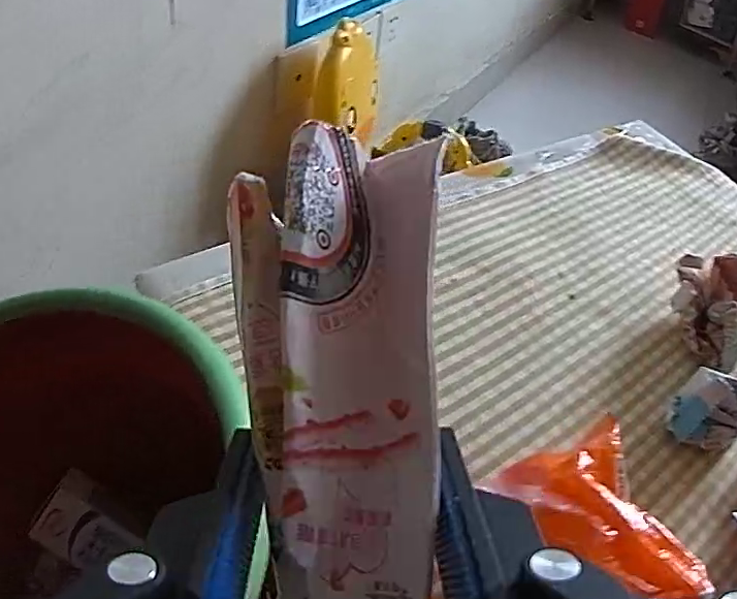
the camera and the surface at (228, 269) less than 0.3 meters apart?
no

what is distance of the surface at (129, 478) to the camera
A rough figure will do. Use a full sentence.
Measured from the camera, the surface at (129, 478) is 0.40 meters away.

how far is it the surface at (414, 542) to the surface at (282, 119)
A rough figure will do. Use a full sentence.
Between the surface at (414, 542) and the surface at (282, 119), the distance is 0.80 meters.

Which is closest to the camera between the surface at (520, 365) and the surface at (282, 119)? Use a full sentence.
Measured from the camera, the closer of the surface at (520, 365) and the surface at (282, 119) is the surface at (520, 365).

